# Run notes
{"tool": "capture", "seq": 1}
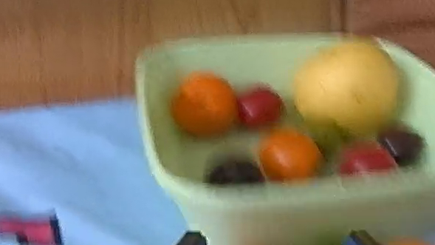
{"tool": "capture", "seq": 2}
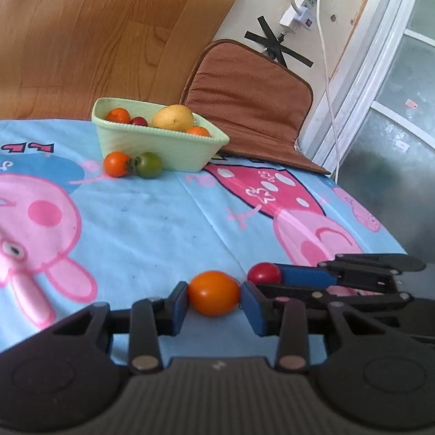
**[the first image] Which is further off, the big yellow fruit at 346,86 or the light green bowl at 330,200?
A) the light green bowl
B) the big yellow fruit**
B

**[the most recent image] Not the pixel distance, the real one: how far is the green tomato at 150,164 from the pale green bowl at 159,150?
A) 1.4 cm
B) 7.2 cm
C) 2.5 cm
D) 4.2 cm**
C

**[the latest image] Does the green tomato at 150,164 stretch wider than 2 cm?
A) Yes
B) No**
A

